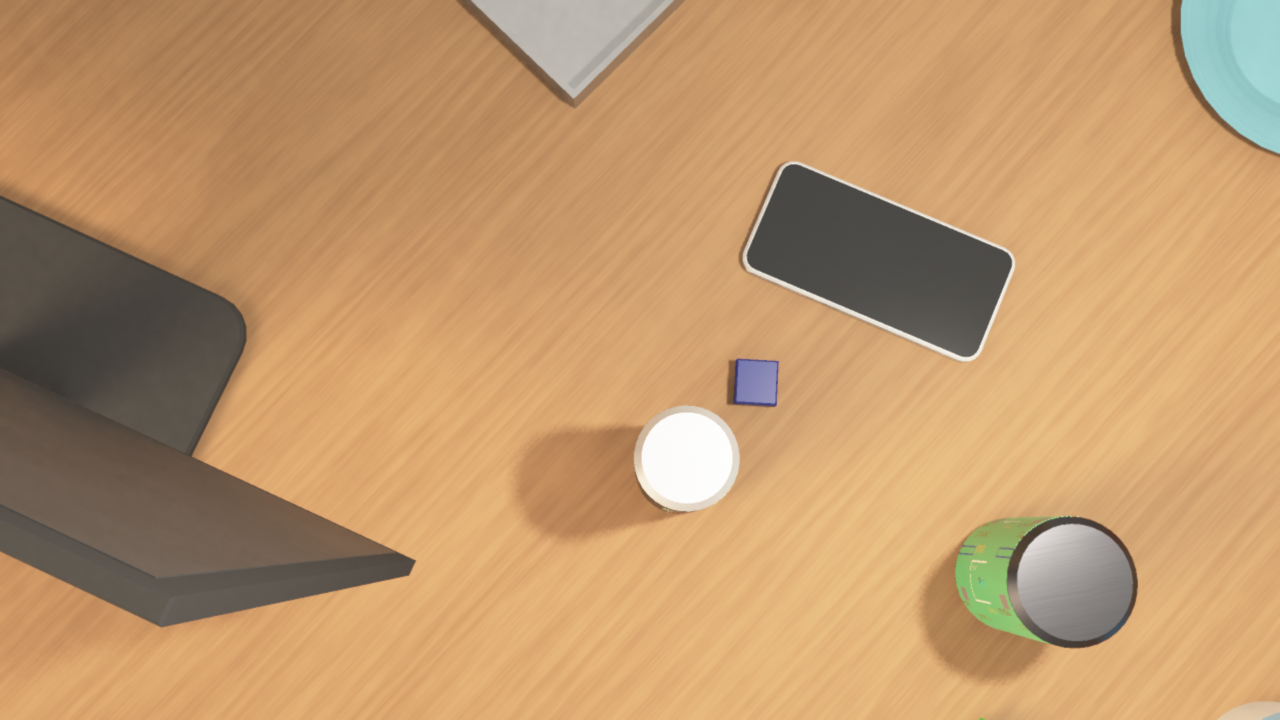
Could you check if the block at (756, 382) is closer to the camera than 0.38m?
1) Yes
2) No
2) No
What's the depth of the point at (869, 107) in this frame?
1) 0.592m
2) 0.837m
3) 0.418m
2) 0.837m
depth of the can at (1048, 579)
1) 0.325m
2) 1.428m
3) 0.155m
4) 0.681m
4) 0.681m
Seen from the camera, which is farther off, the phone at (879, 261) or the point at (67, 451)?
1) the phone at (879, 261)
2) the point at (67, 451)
1) the phone at (879, 261)
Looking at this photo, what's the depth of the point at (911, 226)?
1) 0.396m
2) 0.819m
2) 0.819m
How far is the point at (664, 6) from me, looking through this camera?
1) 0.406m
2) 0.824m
2) 0.824m
